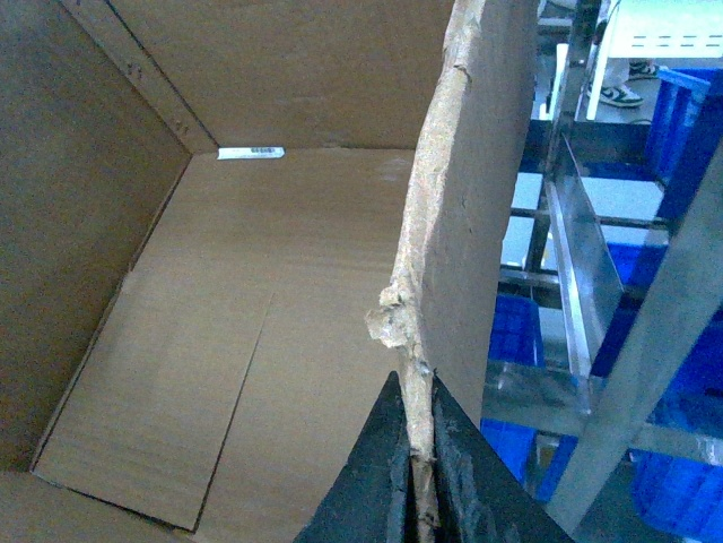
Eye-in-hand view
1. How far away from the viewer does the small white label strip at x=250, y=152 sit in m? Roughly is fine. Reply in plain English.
Roughly 0.42 metres from the viewpoint.
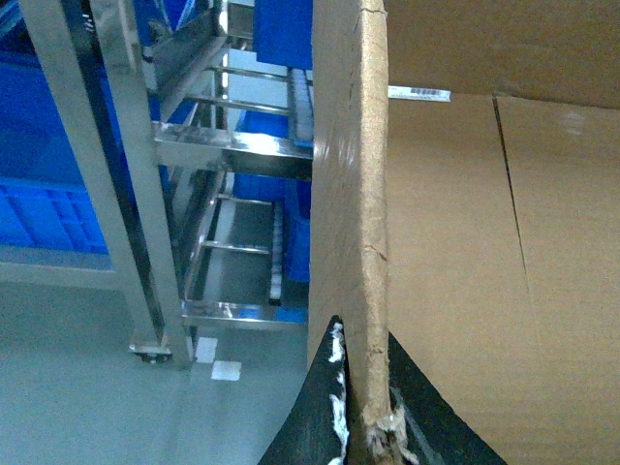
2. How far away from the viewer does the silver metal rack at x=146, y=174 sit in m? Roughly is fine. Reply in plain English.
Roughly 0.48 metres from the viewpoint.
